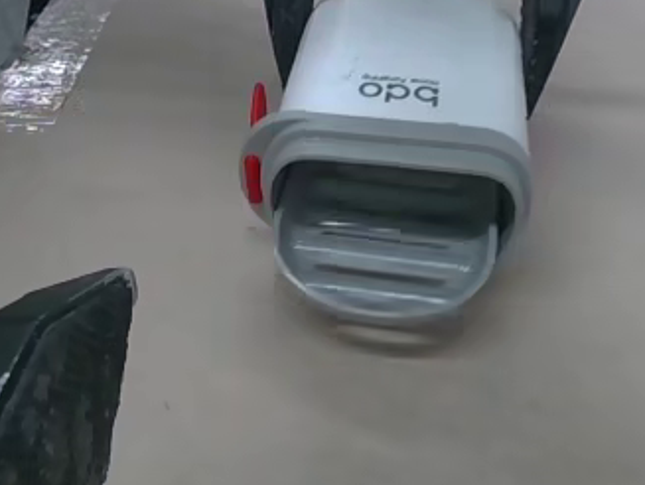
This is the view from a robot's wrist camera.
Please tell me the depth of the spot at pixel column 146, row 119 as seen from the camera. 10.4 inches
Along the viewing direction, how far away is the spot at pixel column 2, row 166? 9.4 inches
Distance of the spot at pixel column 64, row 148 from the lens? 9.8 inches
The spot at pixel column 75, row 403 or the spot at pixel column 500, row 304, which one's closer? the spot at pixel column 75, row 403
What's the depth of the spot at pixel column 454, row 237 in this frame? 7.6 inches
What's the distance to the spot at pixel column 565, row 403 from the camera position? 7.3 inches
